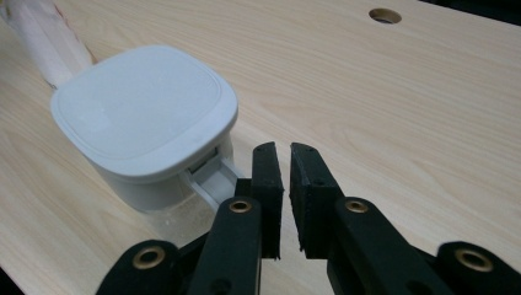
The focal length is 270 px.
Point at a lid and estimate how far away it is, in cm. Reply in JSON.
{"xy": [144, 110], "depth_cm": 12.6}
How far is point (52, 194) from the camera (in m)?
0.224
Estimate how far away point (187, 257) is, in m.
0.065
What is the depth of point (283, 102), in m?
0.292
